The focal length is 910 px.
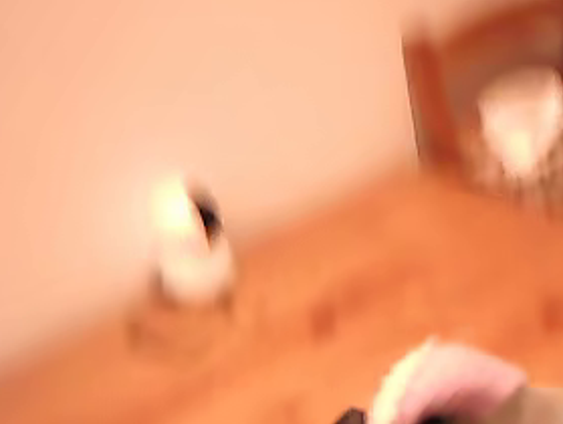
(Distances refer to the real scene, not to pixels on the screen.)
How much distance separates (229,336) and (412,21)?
48.7 cm

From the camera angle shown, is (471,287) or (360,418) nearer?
(360,418)

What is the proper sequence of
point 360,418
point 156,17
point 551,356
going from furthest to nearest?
point 156,17 > point 551,356 > point 360,418

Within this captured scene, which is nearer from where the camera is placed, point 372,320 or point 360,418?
point 360,418

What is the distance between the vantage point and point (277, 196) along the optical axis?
1.12 m

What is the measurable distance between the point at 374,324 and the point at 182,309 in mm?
222

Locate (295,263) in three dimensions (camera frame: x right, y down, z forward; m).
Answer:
(0.016, 0.059, 1.040)

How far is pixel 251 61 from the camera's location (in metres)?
1.04

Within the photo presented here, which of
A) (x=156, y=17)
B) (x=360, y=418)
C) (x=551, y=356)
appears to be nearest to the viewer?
(x=360, y=418)

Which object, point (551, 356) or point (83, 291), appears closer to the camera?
point (551, 356)

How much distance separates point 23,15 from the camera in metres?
0.89

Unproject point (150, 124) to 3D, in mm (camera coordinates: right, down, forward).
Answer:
(-139, -93, 993)

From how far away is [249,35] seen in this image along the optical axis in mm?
1032

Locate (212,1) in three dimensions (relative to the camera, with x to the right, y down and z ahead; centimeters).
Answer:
(-7.2, -22.5, 99.3)

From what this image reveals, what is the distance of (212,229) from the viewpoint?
3.260ft

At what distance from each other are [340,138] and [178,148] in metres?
0.23

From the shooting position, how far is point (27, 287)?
0.97 metres

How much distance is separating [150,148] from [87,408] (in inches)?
11.24

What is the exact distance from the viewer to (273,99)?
1076mm

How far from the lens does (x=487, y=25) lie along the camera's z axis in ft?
4.01

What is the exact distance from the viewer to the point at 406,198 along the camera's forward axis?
1121 millimetres

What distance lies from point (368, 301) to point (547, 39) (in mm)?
584

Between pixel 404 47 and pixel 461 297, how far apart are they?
39.4 centimetres
